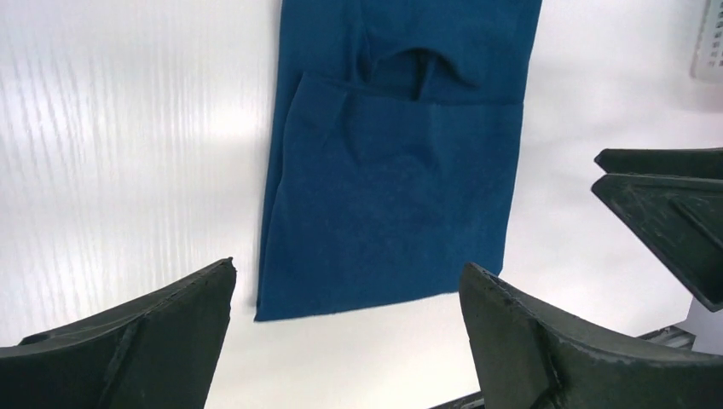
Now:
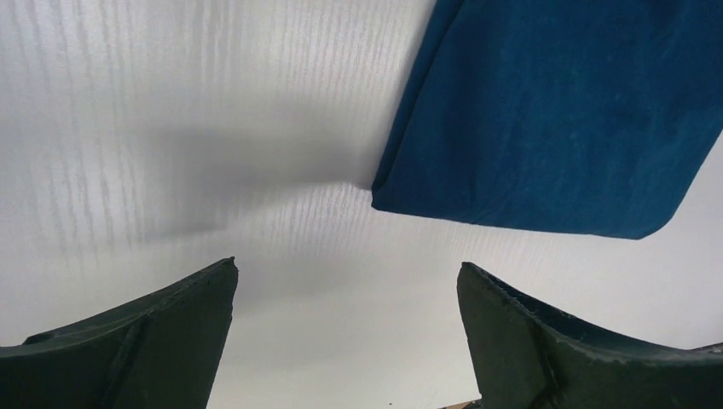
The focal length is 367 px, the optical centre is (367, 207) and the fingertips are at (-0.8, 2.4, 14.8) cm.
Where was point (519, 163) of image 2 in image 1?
[343, 275]
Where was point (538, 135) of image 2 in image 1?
[356, 253]
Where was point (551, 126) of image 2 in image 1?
[365, 243]
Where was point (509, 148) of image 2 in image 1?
[332, 268]
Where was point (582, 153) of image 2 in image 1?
[399, 252]
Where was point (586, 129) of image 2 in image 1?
[397, 235]
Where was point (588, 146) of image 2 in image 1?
[403, 246]
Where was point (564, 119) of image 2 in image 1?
[376, 235]
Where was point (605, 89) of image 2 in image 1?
[404, 207]
